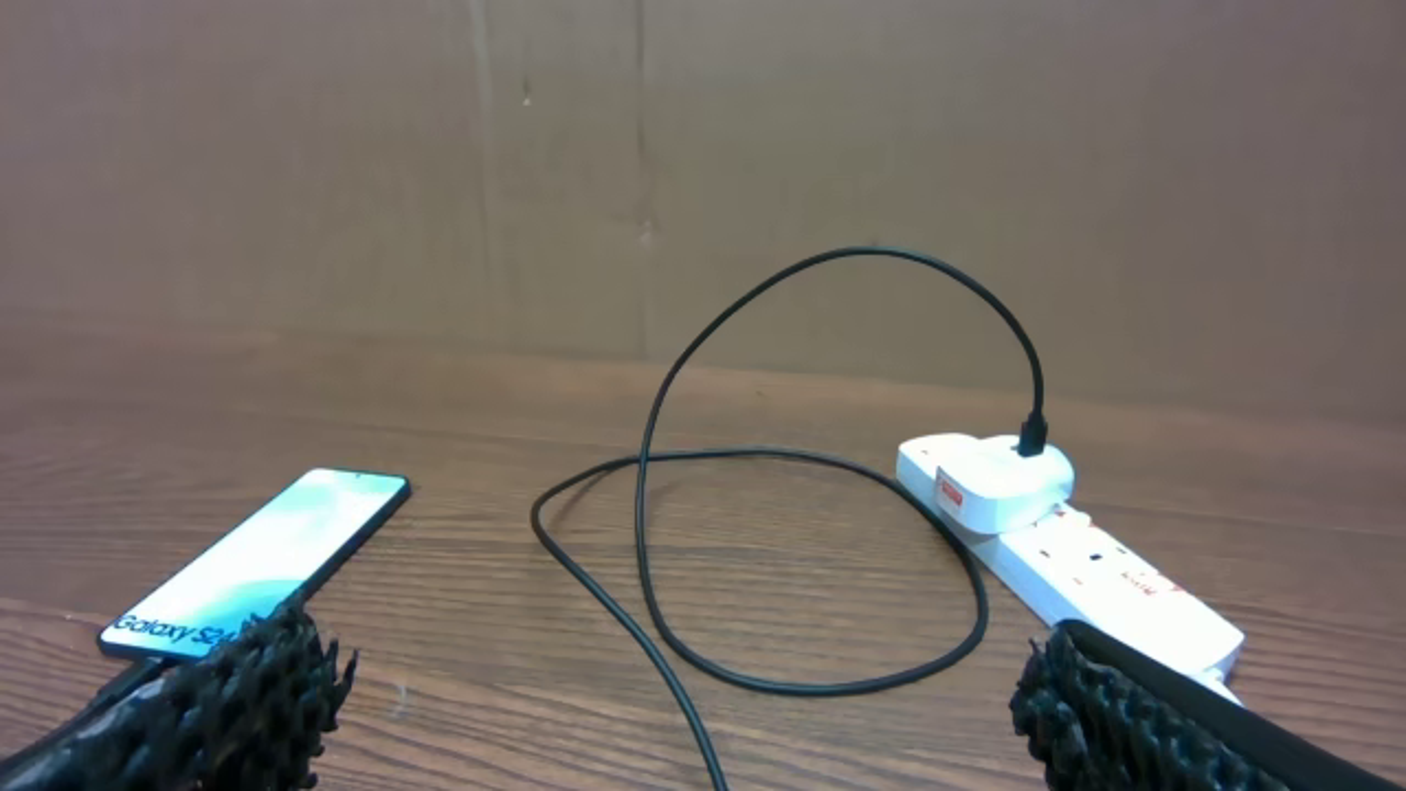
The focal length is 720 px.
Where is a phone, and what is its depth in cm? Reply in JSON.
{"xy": [251, 559], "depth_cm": 38.6}
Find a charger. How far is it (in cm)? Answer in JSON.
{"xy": [991, 484], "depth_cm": 37.4}
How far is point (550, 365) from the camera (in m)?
0.65
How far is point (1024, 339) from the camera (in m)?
0.36
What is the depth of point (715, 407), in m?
0.57
